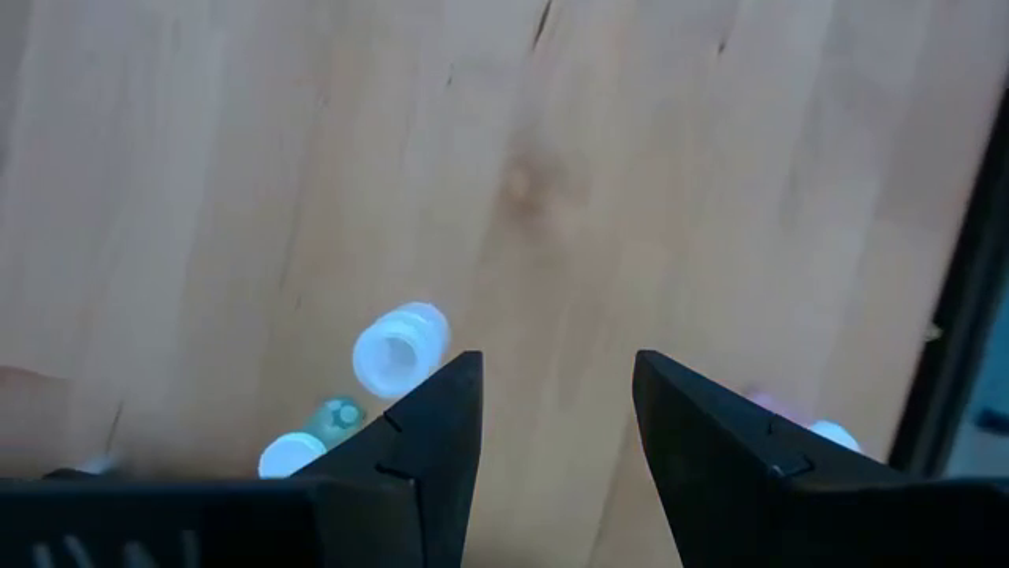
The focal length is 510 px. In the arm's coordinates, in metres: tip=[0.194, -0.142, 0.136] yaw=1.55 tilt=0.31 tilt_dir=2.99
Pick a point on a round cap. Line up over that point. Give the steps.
Round cap: at (295, 448)
Going straight down, the gripper lands at: (517, 315)
Offset right in the image ~ -0.091 m
Offset up in the image ~ -0.048 m
Image right, in the arm's axes = (cos(yaw), sin(yaw)) = (cos(1.55), sin(1.55)) = (0.021, 1.000)
Image up, in the arm's axes = (-sin(yaw), cos(yaw)) = (-1.000, 0.021)
Move = offset right * image right + offset up * image up = -0.091 * (0.021, 1.000) + (-0.048) * (-1.000, 0.021) = (0.046, -0.092) m
Goal = tip + move = (0.194, -0.142) + (0.046, -0.092) = (0.240, -0.234) m
Distance to move = sqrt(0.046**2 + (-0.092)**2) = 0.103 m
Lined up to begin with (within 0.02 m)? 0.103 >= 0.02, so no
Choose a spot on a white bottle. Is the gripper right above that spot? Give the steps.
White bottle: at (401, 346)
Going straight down, the gripper lands at: (517, 315)
Offset right in the image ~ -0.048 m
Offset up in the image ~ -0.007 m
Image right, in the arm's axes = (cos(yaw), sin(yaw)) = (cos(1.55), sin(1.55)) = (0.021, 1.000)
Image up, in the arm's axes = (-sin(yaw), cos(yaw)) = (-1.000, 0.021)
Move = offset right * image right + offset up * image up = -0.048 * (0.021, 1.000) + (-0.007) * (-1.000, 0.021) = (0.006, -0.048) m
Goal = tip + move = (0.194, -0.142) + (0.006, -0.048) = (0.200, -0.190) m
Distance to move = sqrt(0.006**2 + (-0.048)**2) = 0.048 m
Lined up (within 0.02 m)? 0.048 >= 0.02, so no
